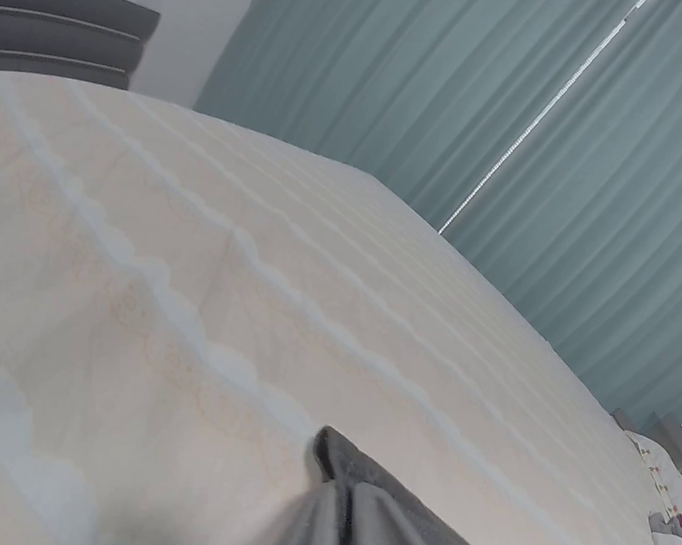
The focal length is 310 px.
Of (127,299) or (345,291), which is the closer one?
(127,299)

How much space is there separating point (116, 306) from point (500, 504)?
8.49 inches

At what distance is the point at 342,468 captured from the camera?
3.57 inches

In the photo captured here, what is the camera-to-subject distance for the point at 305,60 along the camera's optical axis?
149.0 cm

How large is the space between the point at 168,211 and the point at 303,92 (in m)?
1.632

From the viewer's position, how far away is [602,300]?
3.770 feet

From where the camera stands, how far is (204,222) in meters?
0.186

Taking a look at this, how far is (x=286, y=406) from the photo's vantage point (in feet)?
0.364

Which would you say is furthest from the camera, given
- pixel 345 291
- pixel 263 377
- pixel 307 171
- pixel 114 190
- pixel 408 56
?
pixel 408 56

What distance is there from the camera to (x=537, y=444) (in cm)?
22.9

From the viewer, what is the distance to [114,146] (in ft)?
0.639

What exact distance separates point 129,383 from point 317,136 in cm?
163.2

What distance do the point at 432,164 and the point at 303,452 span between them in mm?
1445

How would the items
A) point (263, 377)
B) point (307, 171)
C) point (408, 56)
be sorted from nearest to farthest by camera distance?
point (263, 377) → point (307, 171) → point (408, 56)

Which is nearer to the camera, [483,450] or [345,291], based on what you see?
[483,450]

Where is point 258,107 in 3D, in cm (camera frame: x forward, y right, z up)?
(164.0, -45.2, 92.4)

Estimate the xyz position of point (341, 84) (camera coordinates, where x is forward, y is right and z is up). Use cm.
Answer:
(145.2, -0.4, 93.2)

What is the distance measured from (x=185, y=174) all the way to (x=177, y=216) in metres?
0.071

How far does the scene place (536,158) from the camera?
1183 millimetres

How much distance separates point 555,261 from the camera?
121.4cm

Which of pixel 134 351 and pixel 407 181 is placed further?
pixel 407 181

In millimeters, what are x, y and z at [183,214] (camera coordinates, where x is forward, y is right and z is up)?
(177, -94, 37)

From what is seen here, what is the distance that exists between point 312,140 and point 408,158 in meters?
0.497
